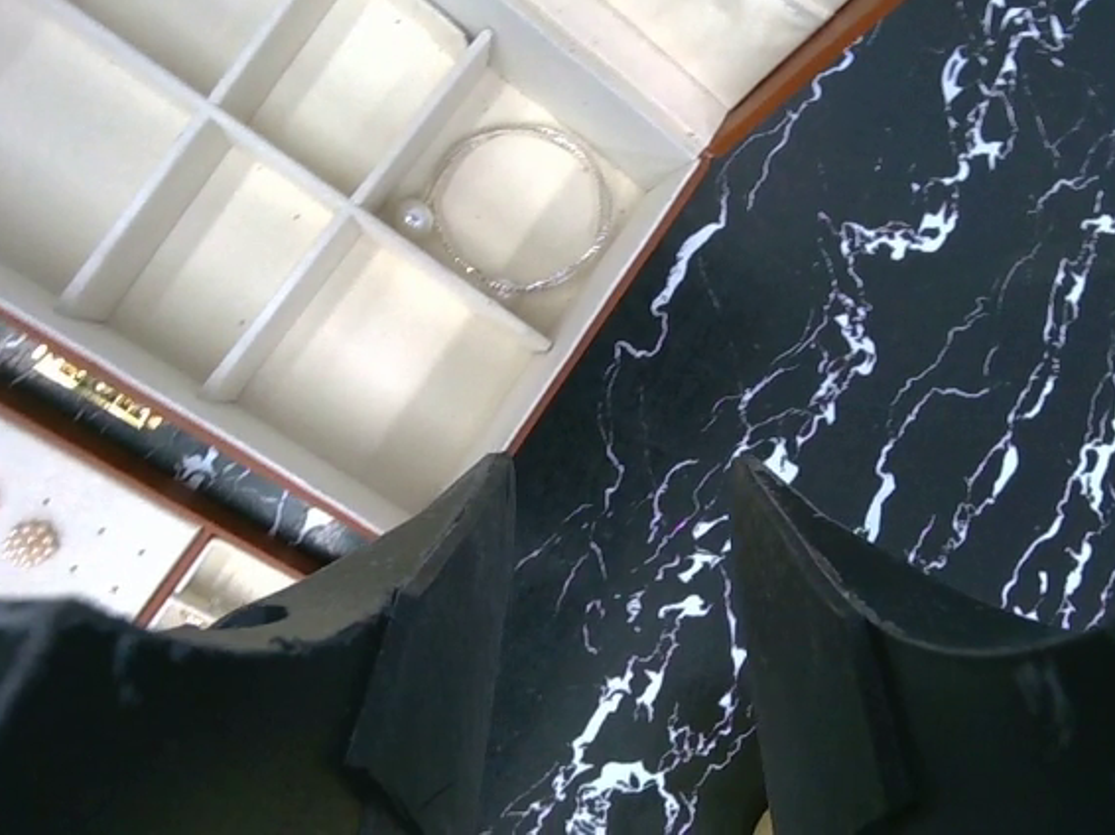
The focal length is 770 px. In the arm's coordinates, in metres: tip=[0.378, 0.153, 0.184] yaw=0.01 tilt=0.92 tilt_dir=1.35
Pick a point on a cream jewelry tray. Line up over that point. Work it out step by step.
Cream jewelry tray: at (237, 71)
Spot straight below the gripper: (526, 434)
Error right in the picture ≈ -0.091 m
Error up in the picture ≈ 0.119 m
Picture right, in the arm's axes = (cos(yaw), sin(yaw)) = (cos(0.01), sin(0.01)) = (1.000, 0.010)
Picture up, in the arm's axes = (-sin(yaw), cos(yaw)) = (-0.010, 1.000)
Move = error right * picture right + error up * picture up = -0.091 * (1.000, 0.010) + 0.119 * (-0.010, 1.000) = (-0.092, 0.118) m
Goal = tip + move = (0.378, 0.153) + (-0.092, 0.118) = (0.286, 0.271) m
Length of the move = sqrt((-0.092)^2 + 0.118^2) = 0.150 m
Lined up before moving (within 0.02 m)? 0.150 >= 0.02, so no
